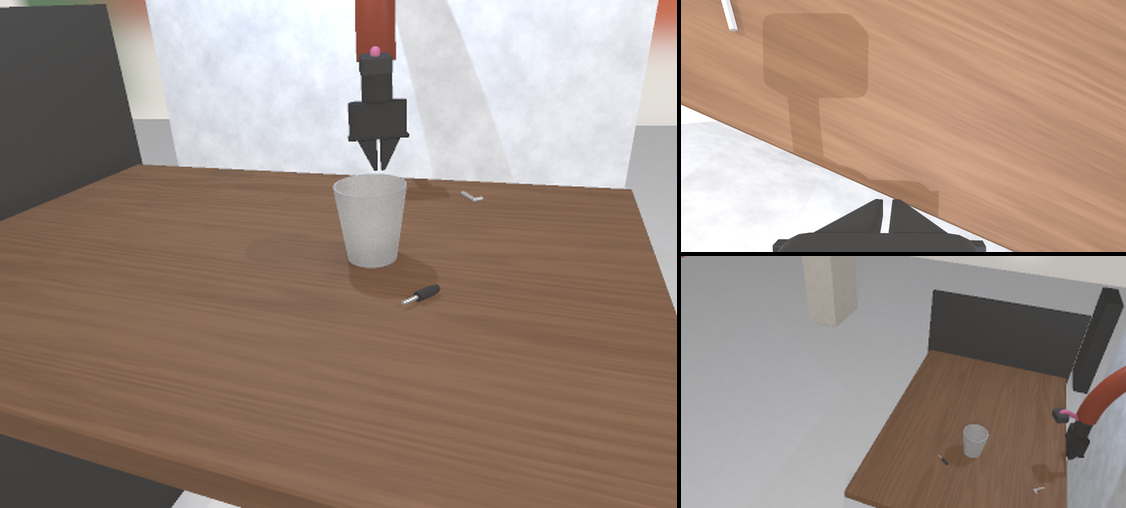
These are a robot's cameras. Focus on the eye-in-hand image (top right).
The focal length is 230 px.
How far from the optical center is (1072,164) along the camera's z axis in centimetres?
17.0

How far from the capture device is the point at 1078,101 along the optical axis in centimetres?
16.6

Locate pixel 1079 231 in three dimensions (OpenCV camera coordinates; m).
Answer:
(0.131, 0.079, 0.175)

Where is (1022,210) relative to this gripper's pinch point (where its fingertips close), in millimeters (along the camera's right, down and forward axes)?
(99, 5, 11)

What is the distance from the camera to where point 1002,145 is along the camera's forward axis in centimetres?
16.9

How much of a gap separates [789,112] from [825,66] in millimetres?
41

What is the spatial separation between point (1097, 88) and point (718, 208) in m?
0.397

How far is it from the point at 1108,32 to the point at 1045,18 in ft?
0.146

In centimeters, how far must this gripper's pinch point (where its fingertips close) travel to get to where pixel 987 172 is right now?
7.6

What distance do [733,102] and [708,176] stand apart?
0.242m

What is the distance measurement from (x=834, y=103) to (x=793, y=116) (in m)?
0.031

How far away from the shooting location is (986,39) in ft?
0.530

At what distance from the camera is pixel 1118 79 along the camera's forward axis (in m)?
0.164

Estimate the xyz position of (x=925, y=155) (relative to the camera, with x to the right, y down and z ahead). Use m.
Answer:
(0.016, 0.021, 0.169)

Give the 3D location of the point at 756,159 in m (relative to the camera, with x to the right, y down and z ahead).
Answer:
(-0.272, 0.062, 0.435)

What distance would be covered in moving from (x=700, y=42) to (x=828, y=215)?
0.933ft

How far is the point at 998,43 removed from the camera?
162 mm

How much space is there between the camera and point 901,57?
6.40 inches

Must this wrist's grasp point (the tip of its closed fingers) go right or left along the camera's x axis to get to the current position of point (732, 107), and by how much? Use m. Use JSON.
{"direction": "left", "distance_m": 0.109}

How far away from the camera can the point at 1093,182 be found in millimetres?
172

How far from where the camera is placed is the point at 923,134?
168 mm
